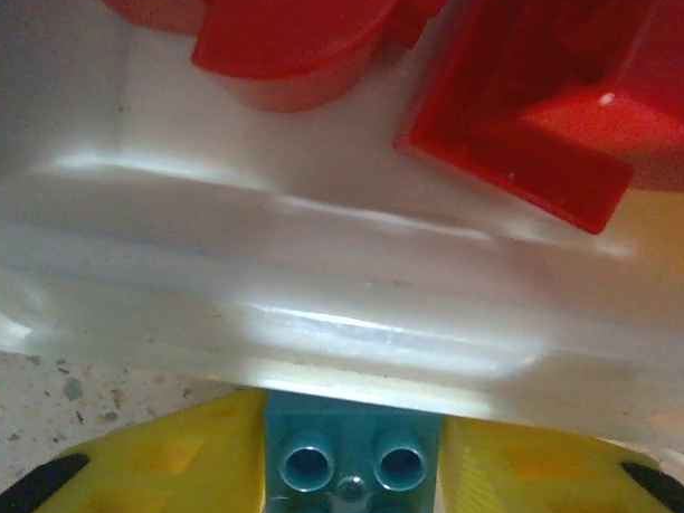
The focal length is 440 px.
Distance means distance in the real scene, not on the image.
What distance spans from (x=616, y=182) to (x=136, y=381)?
0.098 meters

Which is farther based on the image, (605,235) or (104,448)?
(605,235)

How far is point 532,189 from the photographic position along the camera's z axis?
0.206 feet

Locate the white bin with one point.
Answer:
(325, 302)

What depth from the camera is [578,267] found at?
0.088m

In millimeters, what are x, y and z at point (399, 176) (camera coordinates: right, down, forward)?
(11, -15, 84)

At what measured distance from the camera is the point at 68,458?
6.3 cm

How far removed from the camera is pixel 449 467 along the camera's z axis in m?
0.080

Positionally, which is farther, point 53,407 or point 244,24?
point 53,407

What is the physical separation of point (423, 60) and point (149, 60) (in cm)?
4.9

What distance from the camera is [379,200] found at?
3.33 inches

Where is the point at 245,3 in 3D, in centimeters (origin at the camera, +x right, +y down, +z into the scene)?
(-1.1, -2.9, 4.9)

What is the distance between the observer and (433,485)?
8.1 centimetres

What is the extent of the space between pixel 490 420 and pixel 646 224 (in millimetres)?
52

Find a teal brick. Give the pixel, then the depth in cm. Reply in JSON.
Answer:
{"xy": [352, 463], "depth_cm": 7.9}

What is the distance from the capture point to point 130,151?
0.266 ft

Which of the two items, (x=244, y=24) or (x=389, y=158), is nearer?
(x=244, y=24)

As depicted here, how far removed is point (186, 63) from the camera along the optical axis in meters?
0.078

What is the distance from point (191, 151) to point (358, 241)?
1.41 inches
